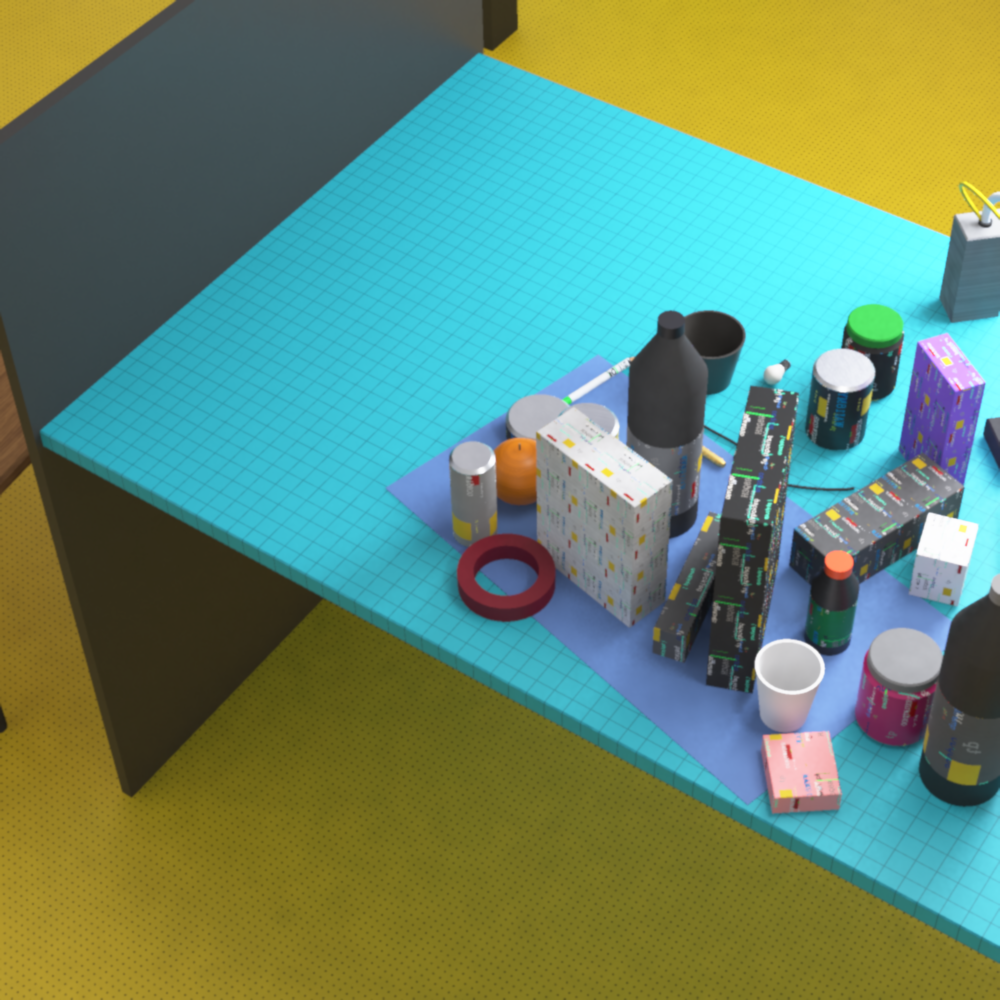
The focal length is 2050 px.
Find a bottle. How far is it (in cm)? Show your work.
Pixel: (832, 605)
Edge pixels: (809, 599), (856, 606)
Span in pixels = sqrt((856 - 809)^2 + (606 - 599)^2) = 48 px
Real span ≈ 5.1 cm
Depth = focal length * real span / span in pixels = 2050 * 5.1 / 48 = 217.8 cm
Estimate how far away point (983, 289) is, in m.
2.625
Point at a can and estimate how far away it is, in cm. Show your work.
Pixel: (839, 399)
Edge pixels: (831, 450), (846, 349)
Span in pixels = sqrt((846 - 831)^2 + (450 - 349)^2) = 102 px
Real span ≈ 12.6 cm
Depth = focal length * real span / span in pixels = 2050 * 12.6 / 102 = 253.2 cm
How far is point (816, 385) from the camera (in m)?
2.452
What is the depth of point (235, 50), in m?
2.577
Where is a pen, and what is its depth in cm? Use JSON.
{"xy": [598, 381], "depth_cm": 258.9}
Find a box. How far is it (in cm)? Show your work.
Pixel: (943, 559)
Edge pixels: (932, 599), (952, 519)
Span in pixels = sqrt((952 - 932)^2 + (599 - 519)^2) = 82 px
Real span ≈ 9.4 cm
Depth = focal length * real span / span in pixels = 2050 * 9.4 / 82 = 235.0 cm
